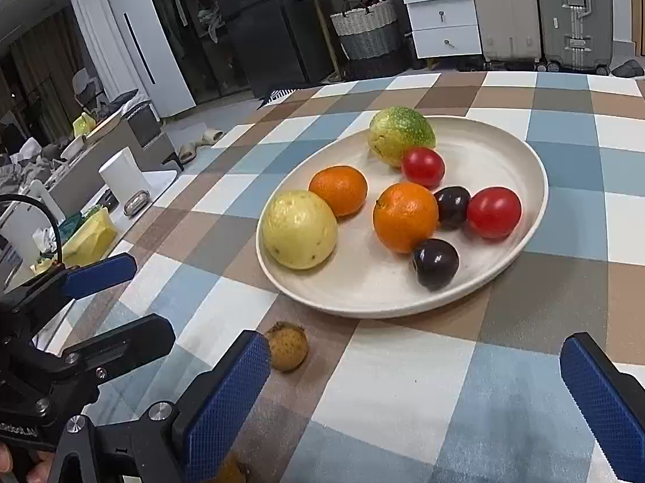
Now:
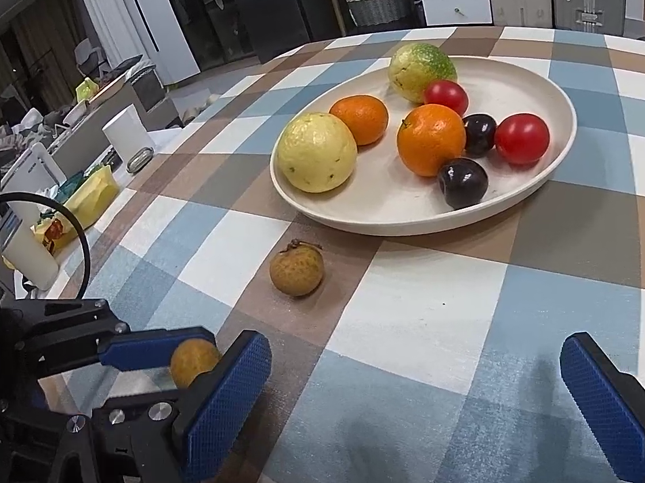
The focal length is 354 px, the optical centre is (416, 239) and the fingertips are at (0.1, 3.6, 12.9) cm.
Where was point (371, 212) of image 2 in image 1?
[351, 289]
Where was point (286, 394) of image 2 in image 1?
[277, 460]
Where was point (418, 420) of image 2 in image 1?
out of view
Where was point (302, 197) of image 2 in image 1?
[287, 274]
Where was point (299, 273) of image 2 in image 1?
[284, 353]
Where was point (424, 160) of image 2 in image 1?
[398, 240]
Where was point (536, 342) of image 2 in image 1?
[500, 417]
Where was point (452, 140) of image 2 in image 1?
[424, 220]
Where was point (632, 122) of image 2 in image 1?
[610, 177]
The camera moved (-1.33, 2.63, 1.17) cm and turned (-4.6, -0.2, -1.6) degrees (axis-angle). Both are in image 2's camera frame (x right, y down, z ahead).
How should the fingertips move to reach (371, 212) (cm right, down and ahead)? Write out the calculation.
Match in image 1: (351, 289)
Lens distortion: small
Corrected for the turn = (351, 289) rotated by (4.6, 0.2, 1.6) degrees = (352, 258)
Disparity in y = 258 - 212 = 46 px
Pixels from centre = 258 - 239 = 19 px
Depth = (focal length × move down - pixels from centre × move ahead) / disparity = (354 × 2.63 - 19 × 1.17) / 46 = (931.02 - 22.23) / 46 = 908.79 / 46 = 19.8 cm
Right of the camera = (x - centre x) × depth / focal length = (371 - 416) × 19.8 / 354 = -2.5 cm
Down from the camera = (y - centre y) × depth / focal length = (212 - 239) × 19.8 / 354 = -1.5 cm
From the fingertips = (right, down, depth) - fingertips = (-2.5, -1.5, 19.8) - (0.1, 3.6, 12.9) = (-2.6, -5.1, 6.9) cm
Between the fingers? no
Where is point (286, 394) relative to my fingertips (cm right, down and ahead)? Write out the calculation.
Match in image 1: (277, 460)
Lens distortion: too large to triangulate
Depth by eye ≈ 13.6 cm
Right of the camera ≈ -5.6 cm
Down from the camera ≈ 6.7 cm
From the fingertips = (right, down, depth) - fingertips = (-5.6, 6.7, 13.6) - (0.1, 3.6, 12.9) = (-5.7, 3.1, 0.7) cm
Between the fingers? no
